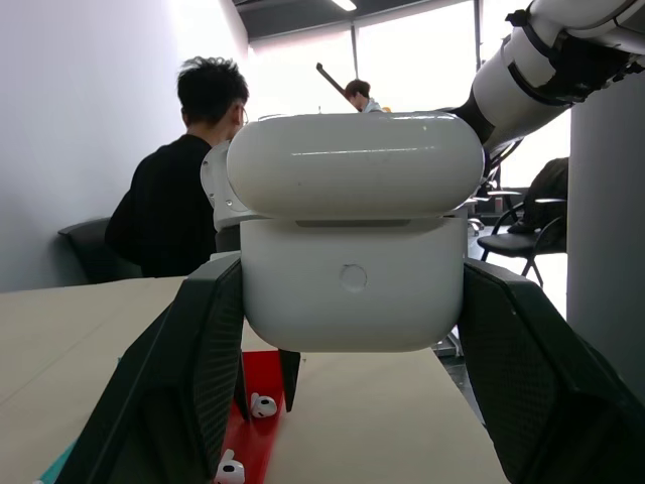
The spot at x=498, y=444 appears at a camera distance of 7.4 centimeters.
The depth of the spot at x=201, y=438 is 6.6 centimeters.
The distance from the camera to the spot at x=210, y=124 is 99.0 centimeters.
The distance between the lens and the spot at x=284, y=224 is 8.7 centimeters.
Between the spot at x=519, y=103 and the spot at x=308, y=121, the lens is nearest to the spot at x=308, y=121.
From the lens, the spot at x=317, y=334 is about 8.8 centimeters away.
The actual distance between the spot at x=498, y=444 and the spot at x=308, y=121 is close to 7.1 centimeters.
